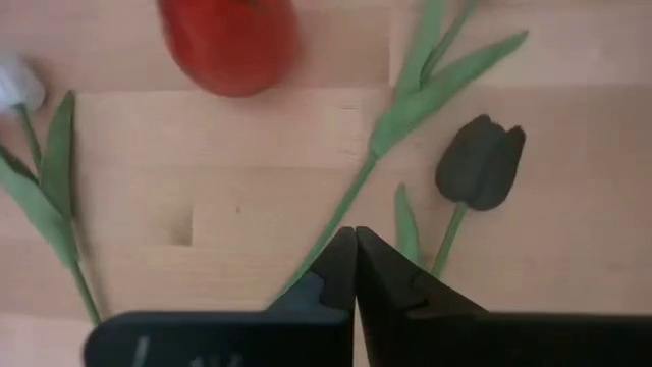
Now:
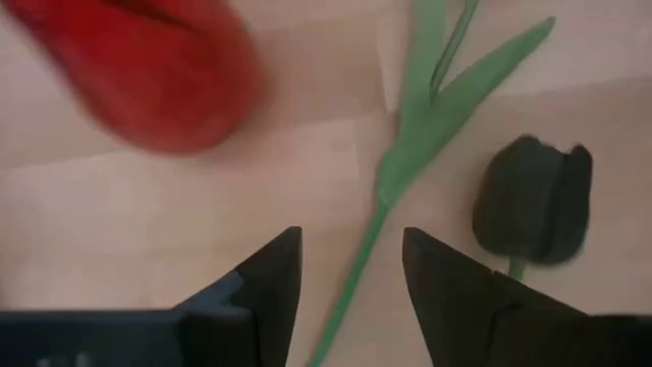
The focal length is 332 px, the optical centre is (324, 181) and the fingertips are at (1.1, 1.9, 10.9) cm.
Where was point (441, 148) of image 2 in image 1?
[423, 120]
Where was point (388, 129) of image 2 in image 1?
[386, 100]
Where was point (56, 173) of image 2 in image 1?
[137, 100]
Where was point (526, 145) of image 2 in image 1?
[480, 122]
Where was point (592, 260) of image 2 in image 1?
[515, 208]
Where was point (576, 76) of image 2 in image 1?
[536, 78]
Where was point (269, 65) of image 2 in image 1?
[304, 38]
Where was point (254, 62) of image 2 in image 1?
[293, 34]
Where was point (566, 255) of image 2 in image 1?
[495, 204]
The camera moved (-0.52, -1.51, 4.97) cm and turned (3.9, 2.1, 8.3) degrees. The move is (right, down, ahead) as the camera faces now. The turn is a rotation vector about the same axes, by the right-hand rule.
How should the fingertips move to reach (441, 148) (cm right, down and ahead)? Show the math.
Match in image 1: (423, 120)
Lens distortion: small
Corrected for the turn = (423, 120) rotated by (-3.9, -2.1, -8.3) degrees = (401, 131)
Disparity in x = 401 - 441 = -40 px
Pixels from centre = 401 - 324 = 77 px
Depth = (focal length * move right - pixels from centre * move ahead) / disparity = (332 * (-0.52) - 77 * 4.97) / (-40) = (-172.64 - 382.69) / (-40) = -555.33 / (-40) = 13.9 cm
Right of the camera = (x - centre x) * depth / focal length = (441 - 324) * 13.9 / 332 = 4.9 cm
Down from the camera = (y - centre y) * depth / focal length = (148 - 181) * 13.9 / 332 = -1.4 cm
From the fingertips = (right, down, depth) - fingertips = (4.9, -1.4, 13.9) - (1.1, 1.9, 10.9) = (3.8, -3.3, 3.0) cm
Between the fingers? no
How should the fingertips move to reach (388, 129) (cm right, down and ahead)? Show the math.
Match in image 1: (386, 100)
Lens distortion: small
Corrected for the turn = (386, 100) rotated by (-3.9, -2.1, -8.3) degrees = (362, 117)
Disparity in x = 362 - 388 = -26 px
Pixels from centre = 362 - 324 = 38 px
Depth = (focal length * move right - pixels from centre * move ahead) / disparity = (332 * (-0.52) - 38 * 4.97) / (-26) = (-172.64 - 188.86) / (-26) = -361.5 / (-26) = 13.9 cm
Right of the camera = (x - centre x) * depth / focal length = (388 - 324) * 13.9 / 332 = 2.7 cm
Down from the camera = (y - centre y) * depth / focal length = (129 - 181) * 13.9 / 332 = -2.2 cm
From the fingertips = (right, down, depth) - fingertips = (2.7, -2.2, 13.9) - (1.1, 1.9, 10.9) = (1.6, -4.1, 3.0) cm
Between the fingers? no
